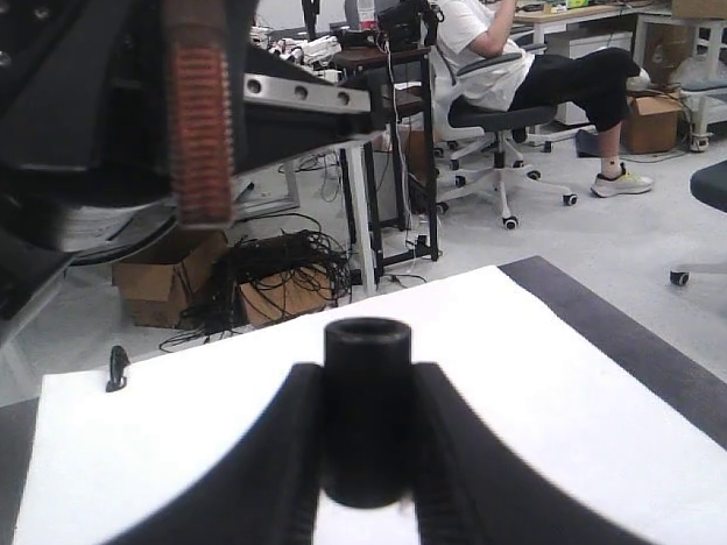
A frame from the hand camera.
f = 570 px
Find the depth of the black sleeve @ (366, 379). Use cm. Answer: 10.6 cm
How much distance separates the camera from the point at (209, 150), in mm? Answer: 86 mm
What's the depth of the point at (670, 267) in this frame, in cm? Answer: 205.9 cm
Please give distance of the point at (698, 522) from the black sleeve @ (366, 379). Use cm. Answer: 46.3 cm
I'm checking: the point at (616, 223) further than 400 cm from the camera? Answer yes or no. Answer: no
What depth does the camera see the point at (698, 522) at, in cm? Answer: 44.9 cm
